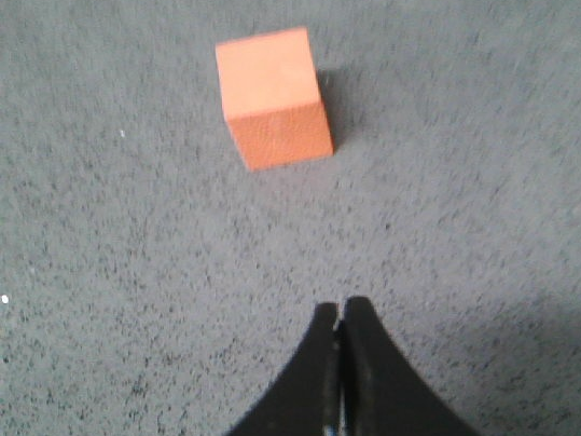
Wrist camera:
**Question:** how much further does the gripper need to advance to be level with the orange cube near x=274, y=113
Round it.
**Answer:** Approx. 8in

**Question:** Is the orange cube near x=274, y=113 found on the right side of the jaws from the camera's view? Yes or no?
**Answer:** No

